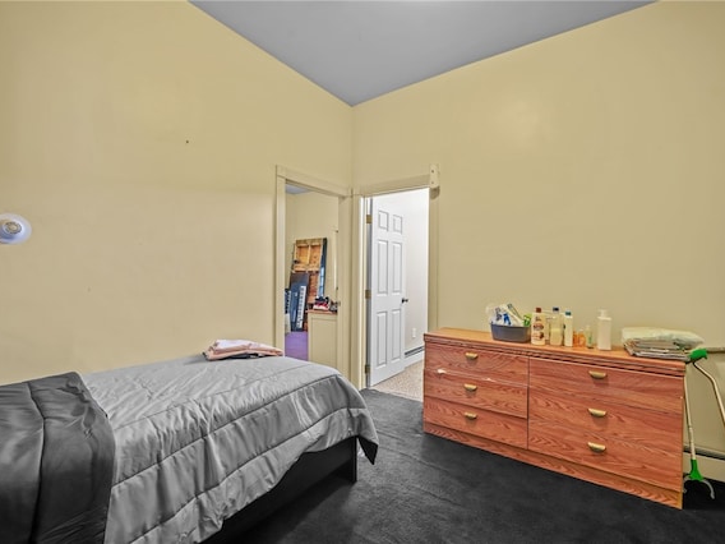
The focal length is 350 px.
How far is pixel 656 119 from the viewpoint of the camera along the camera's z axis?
2138mm

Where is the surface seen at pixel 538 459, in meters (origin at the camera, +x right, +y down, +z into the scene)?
(1.14, 1.21, 2.18)

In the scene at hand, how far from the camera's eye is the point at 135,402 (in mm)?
1425

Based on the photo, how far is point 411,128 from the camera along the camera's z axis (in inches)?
128

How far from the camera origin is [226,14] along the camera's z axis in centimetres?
245

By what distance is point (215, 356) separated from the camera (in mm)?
2142

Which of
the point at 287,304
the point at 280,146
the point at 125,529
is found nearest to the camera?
the point at 125,529

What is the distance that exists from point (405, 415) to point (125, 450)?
7.43 ft

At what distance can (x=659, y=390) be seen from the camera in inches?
70.5

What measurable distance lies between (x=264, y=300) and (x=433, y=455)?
1710 mm

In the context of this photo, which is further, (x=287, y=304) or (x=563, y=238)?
(x=287, y=304)

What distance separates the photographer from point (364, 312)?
369 cm

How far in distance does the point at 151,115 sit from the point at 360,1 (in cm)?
151

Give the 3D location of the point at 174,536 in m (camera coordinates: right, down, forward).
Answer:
(-0.63, 0.89, 1.20)

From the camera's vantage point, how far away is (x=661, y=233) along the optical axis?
212 cm

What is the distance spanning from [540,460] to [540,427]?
0.23 metres

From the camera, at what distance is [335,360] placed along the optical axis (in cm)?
373

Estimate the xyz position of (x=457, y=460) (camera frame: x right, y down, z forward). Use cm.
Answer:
(64, 125, 227)

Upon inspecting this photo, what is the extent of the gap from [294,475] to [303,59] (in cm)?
302

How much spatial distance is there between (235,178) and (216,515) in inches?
83.8

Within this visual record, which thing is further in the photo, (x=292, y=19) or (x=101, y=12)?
(x=292, y=19)

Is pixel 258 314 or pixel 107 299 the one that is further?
pixel 258 314

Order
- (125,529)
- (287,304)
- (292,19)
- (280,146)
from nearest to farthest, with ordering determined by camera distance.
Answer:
(125,529)
(292,19)
(280,146)
(287,304)
